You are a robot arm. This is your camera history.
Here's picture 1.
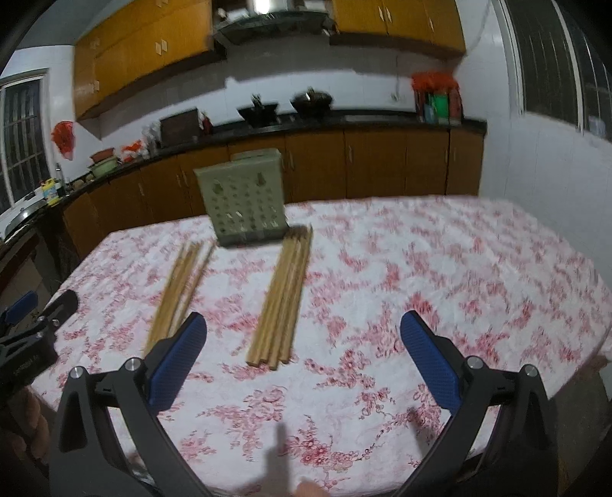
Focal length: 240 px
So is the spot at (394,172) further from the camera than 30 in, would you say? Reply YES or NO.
YES

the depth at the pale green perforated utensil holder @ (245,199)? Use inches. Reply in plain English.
The distance from the camera to the pale green perforated utensil holder @ (245,199) is 14.0 in.

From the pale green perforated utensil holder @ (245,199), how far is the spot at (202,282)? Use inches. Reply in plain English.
The actual distance between the pale green perforated utensil holder @ (245,199) and the spot at (202,282) is close to 5.6 in.

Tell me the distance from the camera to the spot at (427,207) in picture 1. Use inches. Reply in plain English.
From where the picture was taken, the spot at (427,207) in picture 1 is about 18.8 in away.

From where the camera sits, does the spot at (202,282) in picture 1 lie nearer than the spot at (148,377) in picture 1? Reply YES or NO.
NO

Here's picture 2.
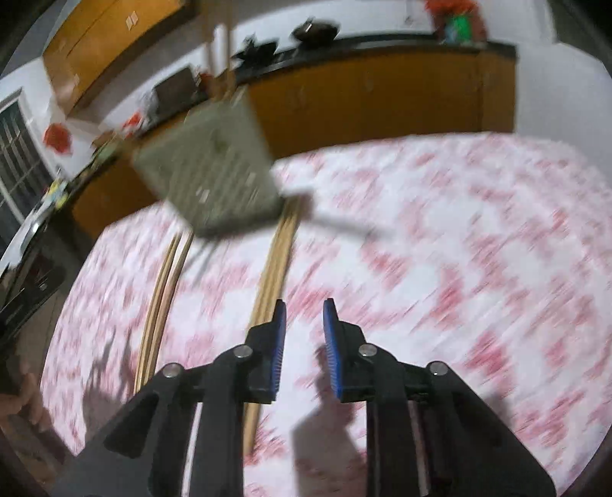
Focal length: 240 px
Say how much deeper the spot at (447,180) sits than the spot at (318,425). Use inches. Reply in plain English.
The extra depth of the spot at (447,180) over the spot at (318,425) is 4.6 in.

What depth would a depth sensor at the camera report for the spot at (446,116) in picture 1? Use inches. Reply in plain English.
The spot at (446,116) in picture 1 lies at roughly 58.5 in from the camera.

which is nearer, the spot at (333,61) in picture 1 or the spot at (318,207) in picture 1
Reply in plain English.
Between the spot at (333,61) in picture 1 and the spot at (318,207) in picture 1, the one closer to the camera is the spot at (318,207) in picture 1.

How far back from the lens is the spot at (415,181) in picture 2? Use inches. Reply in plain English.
The depth of the spot at (415,181) in picture 2 is 9.9 in.

